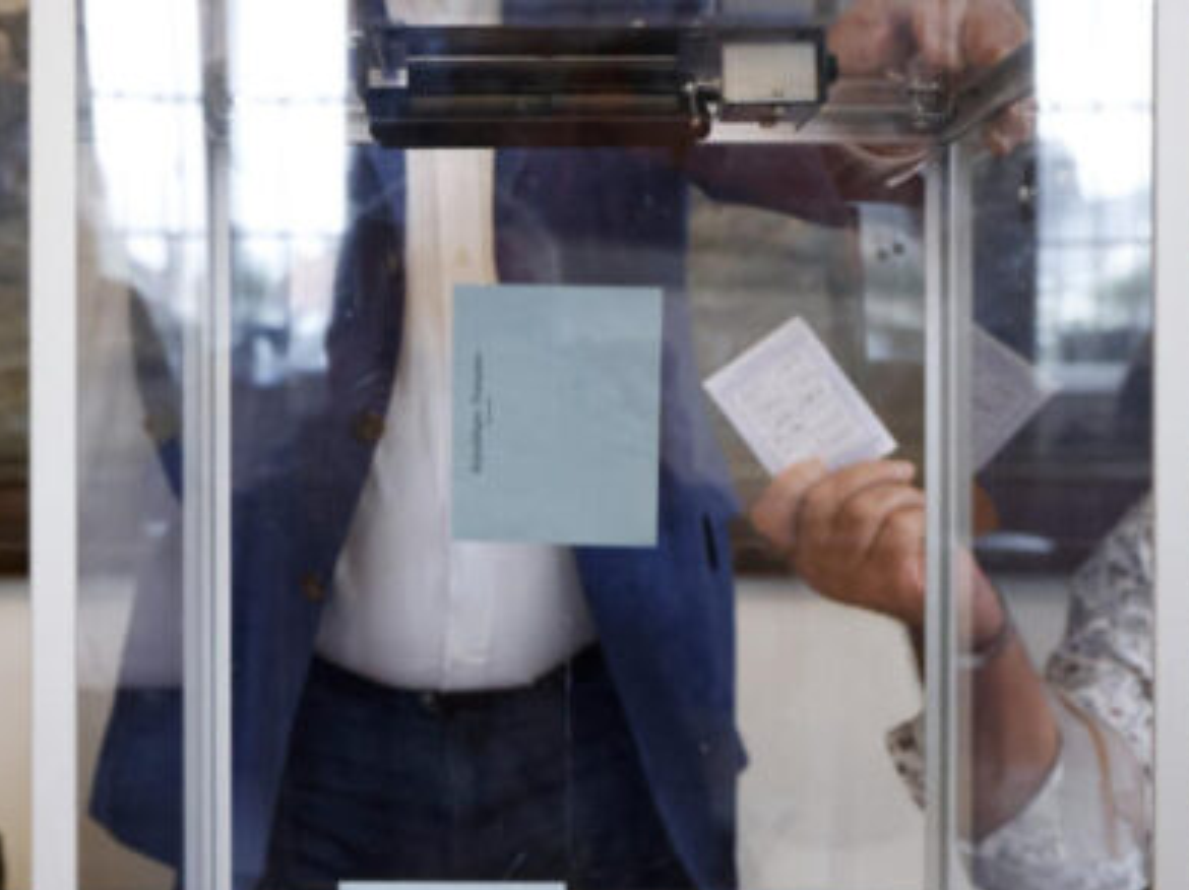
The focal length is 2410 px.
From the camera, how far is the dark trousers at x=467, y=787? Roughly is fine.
about 235 centimeters
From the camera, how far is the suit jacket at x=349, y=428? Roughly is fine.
about 236 centimeters
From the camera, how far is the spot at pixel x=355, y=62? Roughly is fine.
about 232 centimeters
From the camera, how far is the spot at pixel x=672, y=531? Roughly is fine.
about 233 centimeters
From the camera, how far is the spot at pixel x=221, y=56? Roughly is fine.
about 237 centimeters
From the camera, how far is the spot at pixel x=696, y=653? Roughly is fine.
about 237 centimeters
